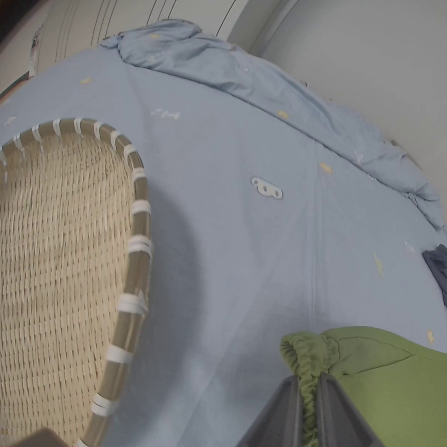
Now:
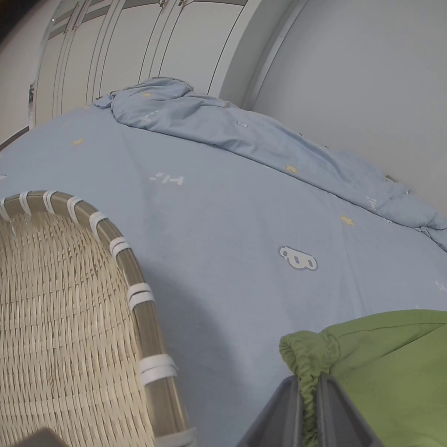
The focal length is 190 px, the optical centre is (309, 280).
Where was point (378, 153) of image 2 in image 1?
[387, 115]
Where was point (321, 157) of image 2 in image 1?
[316, 108]
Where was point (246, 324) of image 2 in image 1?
[210, 226]
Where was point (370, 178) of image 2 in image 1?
[363, 135]
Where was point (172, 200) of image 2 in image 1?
[168, 132]
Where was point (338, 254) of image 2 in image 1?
[306, 192]
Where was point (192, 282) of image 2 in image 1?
[175, 192]
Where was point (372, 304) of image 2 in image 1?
[326, 237]
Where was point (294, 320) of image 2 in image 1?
[250, 231]
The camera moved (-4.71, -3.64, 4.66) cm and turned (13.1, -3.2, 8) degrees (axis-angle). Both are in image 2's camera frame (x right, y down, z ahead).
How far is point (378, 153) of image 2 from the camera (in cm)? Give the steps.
Same point in image 1: (387, 115)
Lens distortion: too large to triangulate
Depth ≈ 123.8 cm
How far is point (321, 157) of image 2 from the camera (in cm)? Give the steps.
Same point in image 1: (316, 108)
Lens distortion: too large to triangulate
Depth ≈ 45.3 cm
